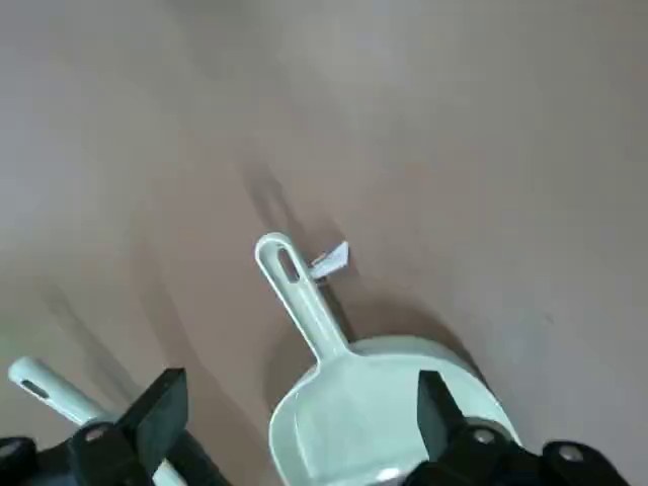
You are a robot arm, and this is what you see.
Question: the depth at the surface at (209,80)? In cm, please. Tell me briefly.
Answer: 36.5 centimeters or so.

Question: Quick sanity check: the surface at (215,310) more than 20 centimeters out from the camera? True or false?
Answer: true

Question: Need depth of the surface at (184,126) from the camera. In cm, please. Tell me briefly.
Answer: Approximately 37.7 centimeters.

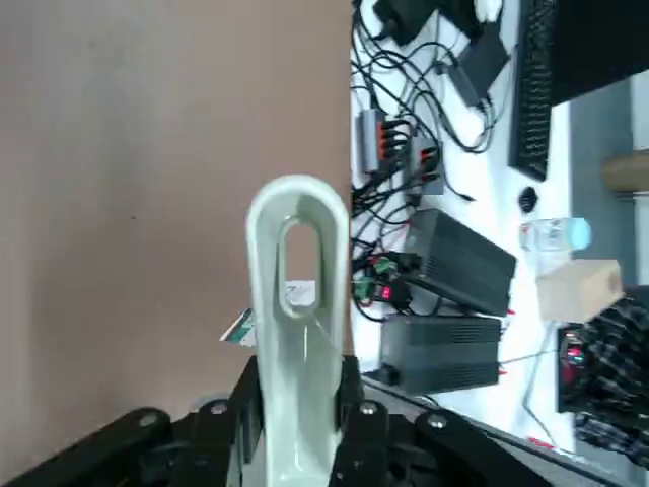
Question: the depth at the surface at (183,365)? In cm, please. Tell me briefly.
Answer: 45.2 centimeters or so.

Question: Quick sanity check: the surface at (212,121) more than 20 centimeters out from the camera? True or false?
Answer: true

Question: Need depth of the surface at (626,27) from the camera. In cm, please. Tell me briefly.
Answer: Approximately 61.3 centimeters.

